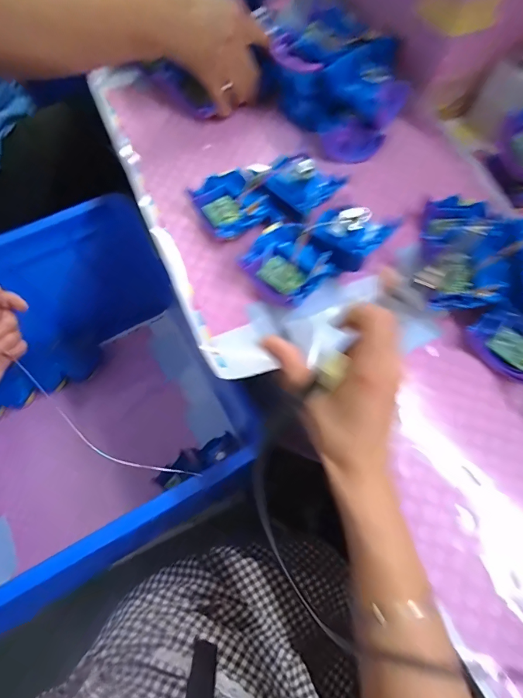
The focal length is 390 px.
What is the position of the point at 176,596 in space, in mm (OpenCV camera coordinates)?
(-100, 293, 459)

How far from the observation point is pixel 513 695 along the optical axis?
29.4cm

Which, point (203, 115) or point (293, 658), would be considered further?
point (203, 115)

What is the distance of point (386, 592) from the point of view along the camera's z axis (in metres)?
0.254

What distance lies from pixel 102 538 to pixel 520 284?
19.94 inches

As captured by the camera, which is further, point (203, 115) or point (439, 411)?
point (203, 115)

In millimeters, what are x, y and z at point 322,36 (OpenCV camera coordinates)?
(78, -400, 496)

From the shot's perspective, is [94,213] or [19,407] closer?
[94,213]

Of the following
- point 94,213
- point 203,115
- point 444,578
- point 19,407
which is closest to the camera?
point 444,578

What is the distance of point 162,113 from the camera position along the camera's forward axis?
537 mm

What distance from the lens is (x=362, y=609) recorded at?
0.259 m

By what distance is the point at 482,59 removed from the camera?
0.490 meters

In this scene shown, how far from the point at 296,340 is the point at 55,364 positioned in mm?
624

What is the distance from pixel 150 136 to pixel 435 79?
0.377m

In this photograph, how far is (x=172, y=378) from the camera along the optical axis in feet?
2.912

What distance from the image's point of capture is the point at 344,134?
0.491 metres

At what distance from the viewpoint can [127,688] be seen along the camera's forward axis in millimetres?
332

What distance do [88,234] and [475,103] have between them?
617 mm

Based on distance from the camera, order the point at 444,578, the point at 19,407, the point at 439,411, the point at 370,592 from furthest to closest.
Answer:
the point at 19,407
the point at 439,411
the point at 444,578
the point at 370,592

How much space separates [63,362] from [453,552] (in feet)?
2.554

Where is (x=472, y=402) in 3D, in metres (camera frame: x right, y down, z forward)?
(0.214, 0.054, 0.392)

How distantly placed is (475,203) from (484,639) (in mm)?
429

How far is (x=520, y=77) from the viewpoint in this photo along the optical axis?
1.556 ft
